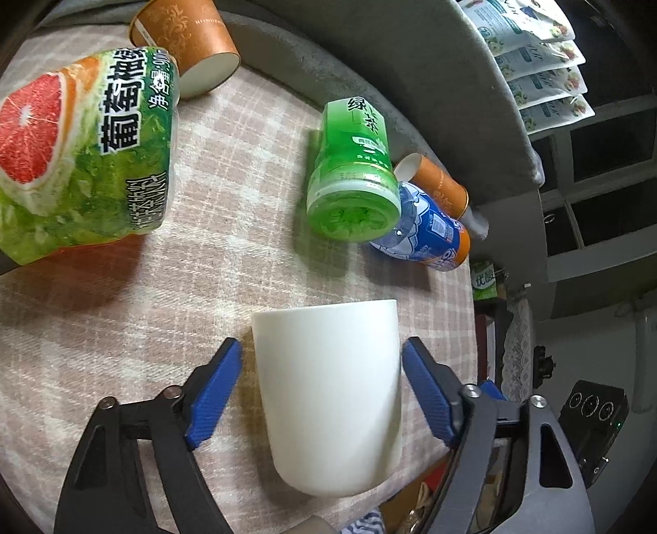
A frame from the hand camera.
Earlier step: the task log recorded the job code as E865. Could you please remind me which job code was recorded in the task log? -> The job code was E865.
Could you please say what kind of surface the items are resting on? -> They are resting on a surface covered with a beige and white checked cloth.
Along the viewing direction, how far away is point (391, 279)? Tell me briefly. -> The distance between the lens and point (391, 279) is 0.239 m.
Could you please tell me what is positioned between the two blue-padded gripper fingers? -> A plain white cup is between the two gripper fingers.
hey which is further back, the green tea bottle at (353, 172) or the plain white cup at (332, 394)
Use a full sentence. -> As for the green tea bottle at (353, 172) and the plain white cup at (332, 394), the farther away is the green tea bottle.
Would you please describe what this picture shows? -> A gripper with blue pads is positioned around a white cup on a checked cloth, with a green bottle, a blue bottle, brown paper cups and a large green package with a grapefruit picture nearby.
